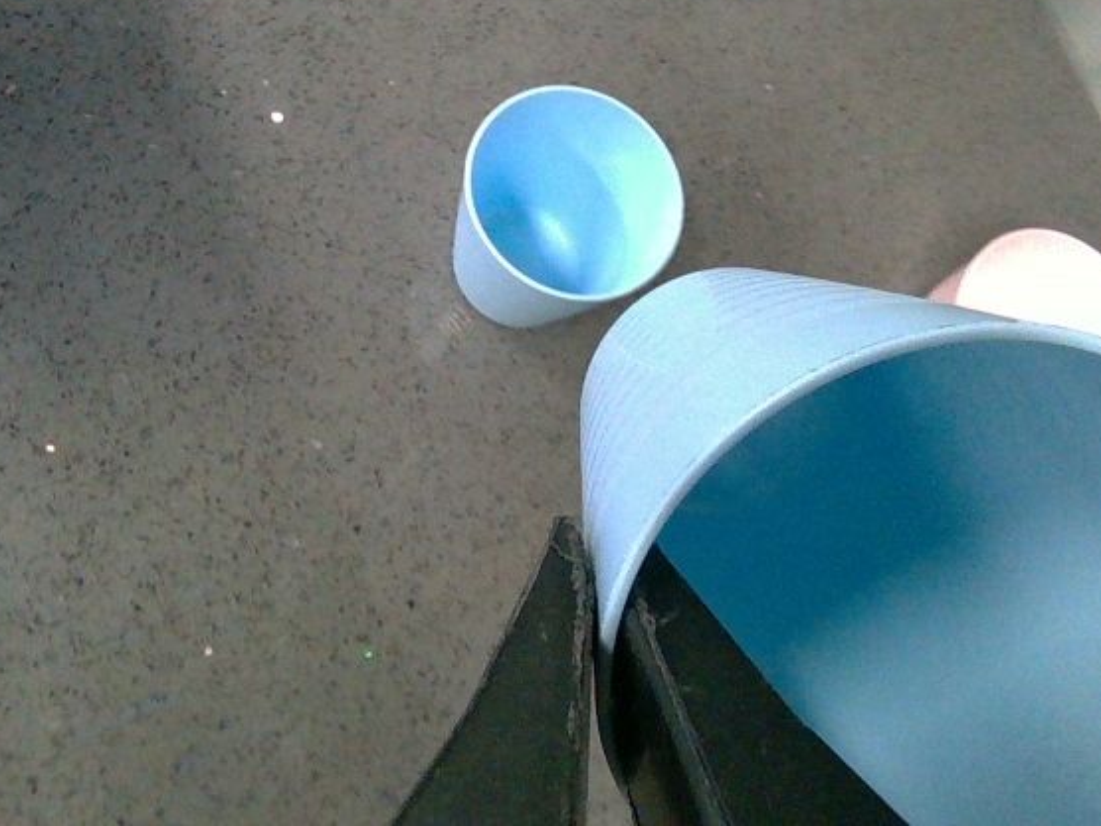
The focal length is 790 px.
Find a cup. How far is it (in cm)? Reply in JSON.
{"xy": [571, 210], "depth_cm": 31.9}
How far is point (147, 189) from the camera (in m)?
0.30
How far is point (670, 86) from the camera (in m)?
0.38
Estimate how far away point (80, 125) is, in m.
0.30
